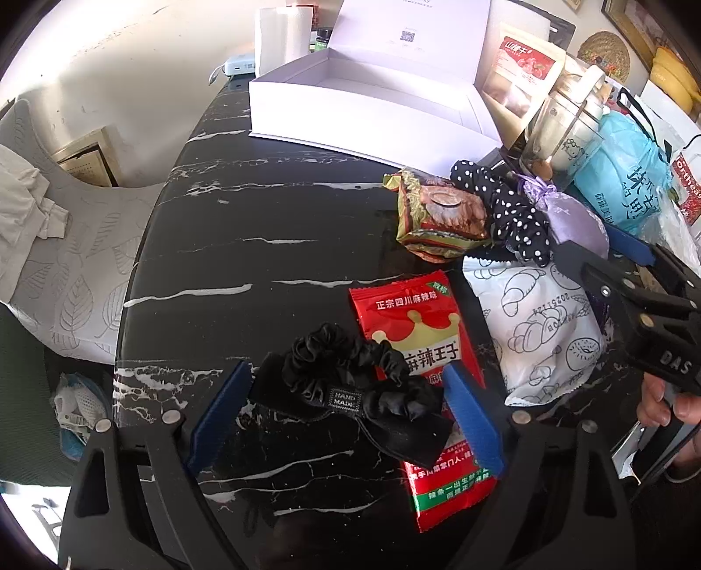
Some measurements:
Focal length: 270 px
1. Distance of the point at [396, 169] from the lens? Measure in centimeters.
Depth: 22.2 centimeters.
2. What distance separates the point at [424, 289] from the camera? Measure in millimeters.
Roughly 153 millimeters.
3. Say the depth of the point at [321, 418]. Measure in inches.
Around 4.6 inches.
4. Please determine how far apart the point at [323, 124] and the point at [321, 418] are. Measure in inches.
I get 8.7 inches.
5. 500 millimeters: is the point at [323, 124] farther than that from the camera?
No
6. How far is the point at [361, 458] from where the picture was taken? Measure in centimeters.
I'd say 11.0 centimeters.
